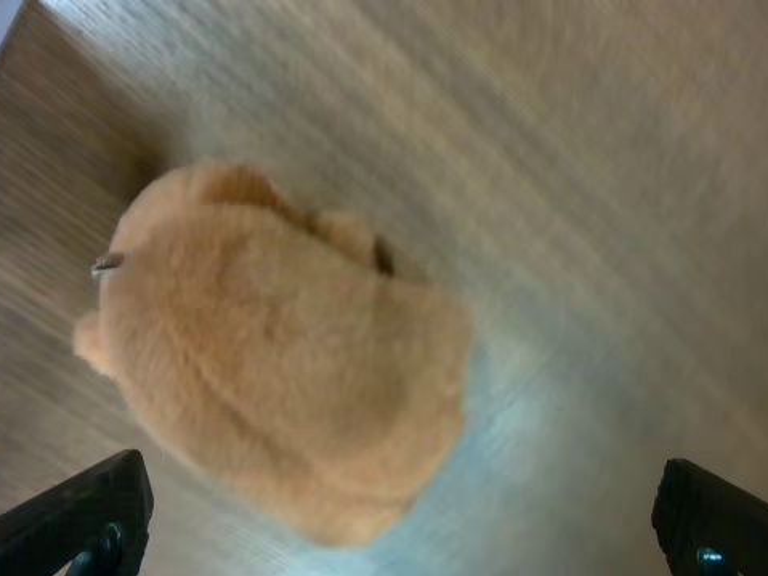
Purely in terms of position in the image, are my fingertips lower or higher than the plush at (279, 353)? lower
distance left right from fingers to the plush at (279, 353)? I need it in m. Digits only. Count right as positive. -0.028
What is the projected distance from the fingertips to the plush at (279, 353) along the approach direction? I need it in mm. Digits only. 22
